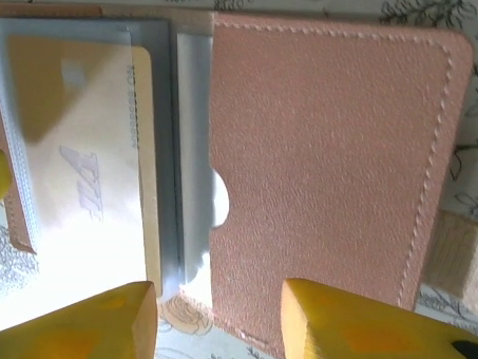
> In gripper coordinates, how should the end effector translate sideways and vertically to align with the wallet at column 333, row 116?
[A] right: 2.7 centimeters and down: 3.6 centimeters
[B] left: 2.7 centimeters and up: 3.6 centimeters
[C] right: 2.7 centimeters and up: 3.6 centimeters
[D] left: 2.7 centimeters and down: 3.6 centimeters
[C]
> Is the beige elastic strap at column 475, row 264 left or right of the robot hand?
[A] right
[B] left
[A]
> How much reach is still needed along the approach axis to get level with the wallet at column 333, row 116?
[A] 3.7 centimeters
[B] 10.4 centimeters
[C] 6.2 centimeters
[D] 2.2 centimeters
[D]
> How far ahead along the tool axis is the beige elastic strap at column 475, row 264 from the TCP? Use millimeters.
14 millimeters
